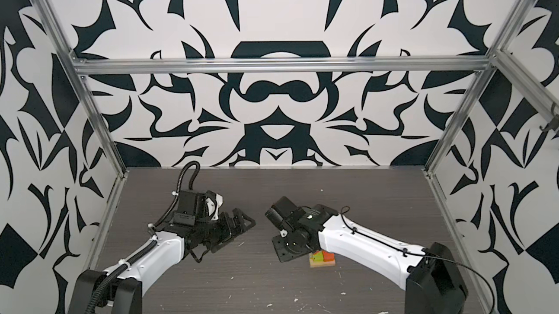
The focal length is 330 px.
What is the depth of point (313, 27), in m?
0.893
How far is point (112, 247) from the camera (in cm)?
105.1
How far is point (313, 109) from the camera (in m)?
1.099
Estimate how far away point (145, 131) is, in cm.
115.3
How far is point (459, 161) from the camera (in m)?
1.125
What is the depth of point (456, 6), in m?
0.851
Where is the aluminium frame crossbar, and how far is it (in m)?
(170, 62), 0.966 m
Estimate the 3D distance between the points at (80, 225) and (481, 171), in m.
1.256
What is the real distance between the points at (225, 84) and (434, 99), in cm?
67.4
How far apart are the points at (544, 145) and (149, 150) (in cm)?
117.9
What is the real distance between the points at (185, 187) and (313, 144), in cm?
50.2
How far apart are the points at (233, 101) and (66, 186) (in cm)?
56.7
